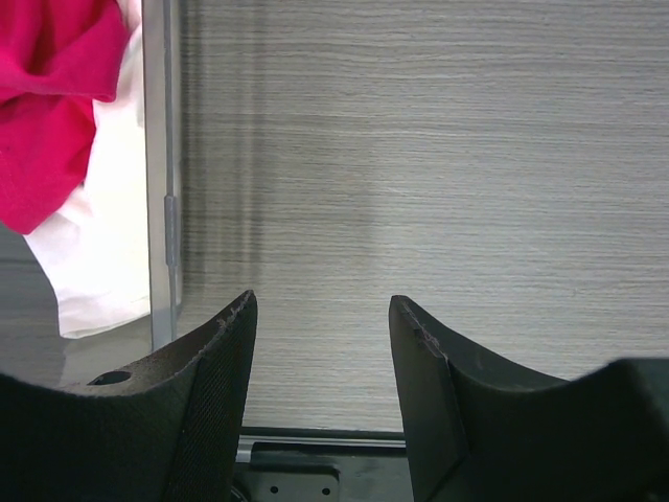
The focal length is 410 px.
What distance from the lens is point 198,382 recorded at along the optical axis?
0.08 m

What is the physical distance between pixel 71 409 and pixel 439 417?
67mm

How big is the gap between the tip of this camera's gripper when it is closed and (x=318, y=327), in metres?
0.16

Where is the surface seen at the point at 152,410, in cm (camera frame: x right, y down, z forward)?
(-2.7, 2.3, 6.0)

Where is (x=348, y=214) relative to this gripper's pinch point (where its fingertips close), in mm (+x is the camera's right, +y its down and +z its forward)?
(12, -45, 137)

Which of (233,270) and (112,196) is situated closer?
(112,196)

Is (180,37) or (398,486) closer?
(180,37)

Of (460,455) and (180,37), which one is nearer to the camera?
(460,455)

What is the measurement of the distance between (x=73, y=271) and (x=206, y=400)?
0.25 metres

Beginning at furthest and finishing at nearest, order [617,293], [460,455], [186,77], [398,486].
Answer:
[398,486] → [617,293] → [186,77] → [460,455]

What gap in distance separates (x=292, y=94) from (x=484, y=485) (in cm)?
25.6

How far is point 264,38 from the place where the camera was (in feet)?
0.87

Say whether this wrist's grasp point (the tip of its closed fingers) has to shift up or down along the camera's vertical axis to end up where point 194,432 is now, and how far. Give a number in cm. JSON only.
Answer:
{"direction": "down", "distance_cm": 1.7}

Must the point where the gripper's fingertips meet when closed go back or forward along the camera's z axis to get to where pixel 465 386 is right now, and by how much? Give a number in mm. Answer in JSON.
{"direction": "back", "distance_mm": 79}

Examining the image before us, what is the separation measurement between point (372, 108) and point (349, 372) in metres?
0.19

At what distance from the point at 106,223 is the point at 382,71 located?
0.20 m

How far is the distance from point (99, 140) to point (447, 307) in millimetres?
249

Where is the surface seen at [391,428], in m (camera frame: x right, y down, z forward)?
(0.043, 0.135, 0.315)

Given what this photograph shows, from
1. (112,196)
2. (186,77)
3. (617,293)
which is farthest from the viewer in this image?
(617,293)

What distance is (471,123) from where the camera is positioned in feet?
0.90

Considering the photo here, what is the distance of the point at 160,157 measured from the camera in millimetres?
196

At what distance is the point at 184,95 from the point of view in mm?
272

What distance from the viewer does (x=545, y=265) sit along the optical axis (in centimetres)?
29.2

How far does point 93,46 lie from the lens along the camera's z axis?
19.8 centimetres

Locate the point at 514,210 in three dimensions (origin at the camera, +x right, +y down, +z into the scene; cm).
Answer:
(12.5, -3.0, 28.6)

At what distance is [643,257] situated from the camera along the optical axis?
11.46 inches

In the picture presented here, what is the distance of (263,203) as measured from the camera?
0.28 metres
